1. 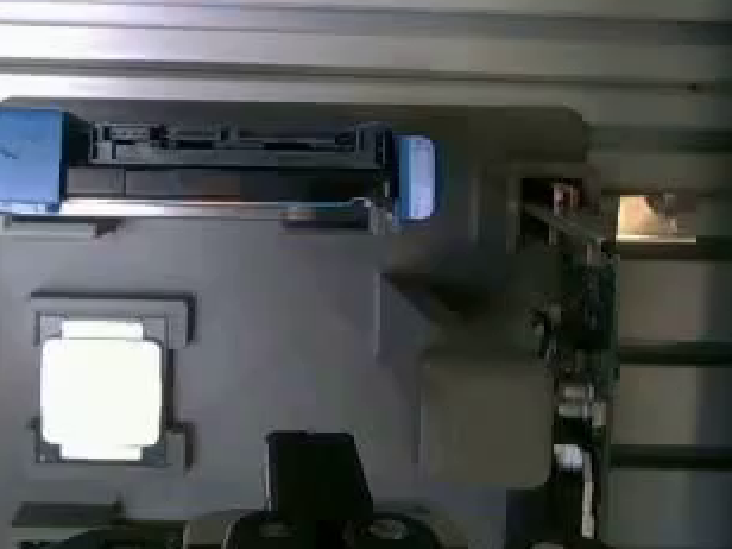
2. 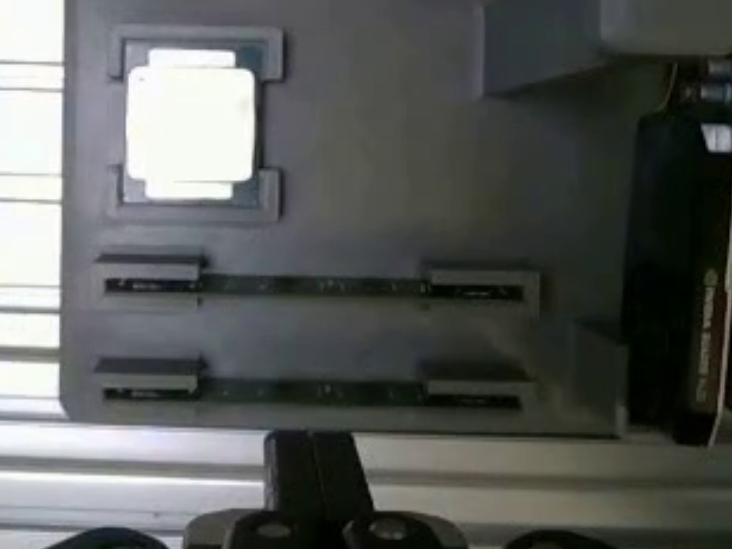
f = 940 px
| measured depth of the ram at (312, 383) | 32.8 centimetres |
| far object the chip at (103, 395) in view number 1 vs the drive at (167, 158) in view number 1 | the chip |
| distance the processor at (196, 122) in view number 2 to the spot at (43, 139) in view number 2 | 6.0 centimetres |
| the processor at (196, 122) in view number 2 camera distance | 29.9 centimetres |
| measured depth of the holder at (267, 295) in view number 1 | 33.8 centimetres |
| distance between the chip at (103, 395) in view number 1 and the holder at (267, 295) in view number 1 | 6.8 centimetres |
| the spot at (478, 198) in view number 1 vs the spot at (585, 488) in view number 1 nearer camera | the spot at (585, 488) in view number 1 |
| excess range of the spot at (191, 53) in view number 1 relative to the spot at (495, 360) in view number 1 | 12.4 centimetres |
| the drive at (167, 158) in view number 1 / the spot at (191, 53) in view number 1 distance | 16.1 centimetres |
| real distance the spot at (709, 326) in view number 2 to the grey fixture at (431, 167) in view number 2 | 10.3 centimetres |
